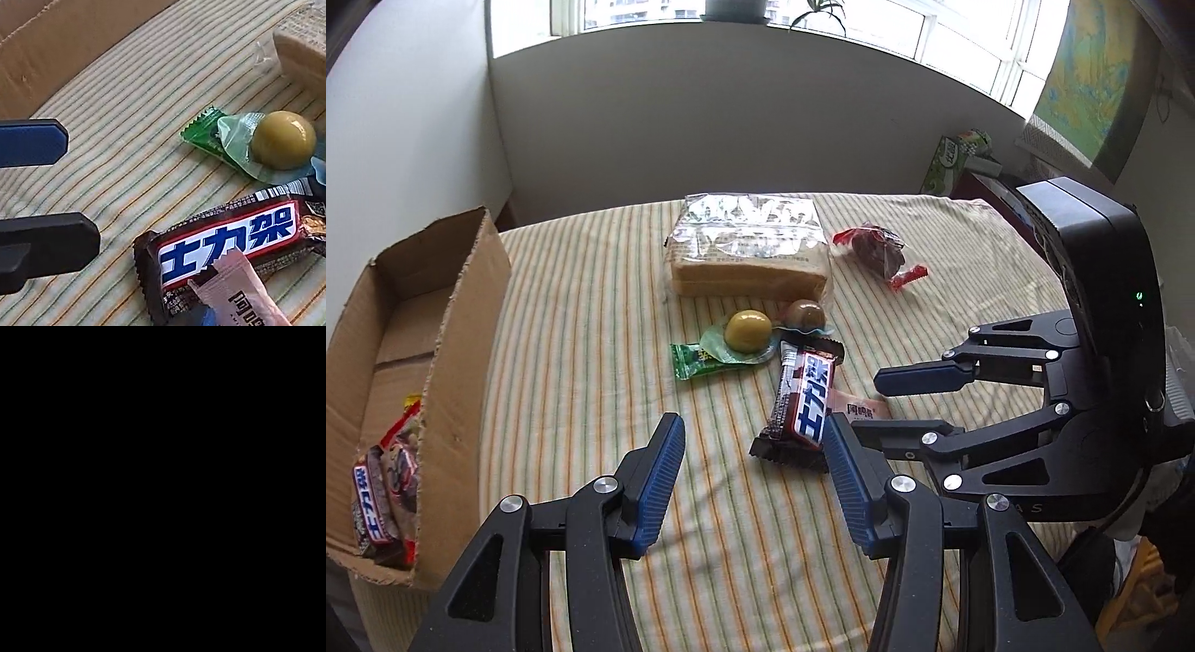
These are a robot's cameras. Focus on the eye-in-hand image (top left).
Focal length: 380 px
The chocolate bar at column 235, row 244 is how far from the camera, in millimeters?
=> 125 millimeters
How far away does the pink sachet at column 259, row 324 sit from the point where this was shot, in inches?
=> 4.4 inches
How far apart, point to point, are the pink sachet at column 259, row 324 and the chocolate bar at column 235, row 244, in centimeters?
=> 2.9 centimeters
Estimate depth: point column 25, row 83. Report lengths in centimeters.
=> 25.2 centimeters
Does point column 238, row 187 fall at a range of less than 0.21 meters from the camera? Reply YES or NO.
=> YES
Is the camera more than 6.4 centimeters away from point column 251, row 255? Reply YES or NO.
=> YES
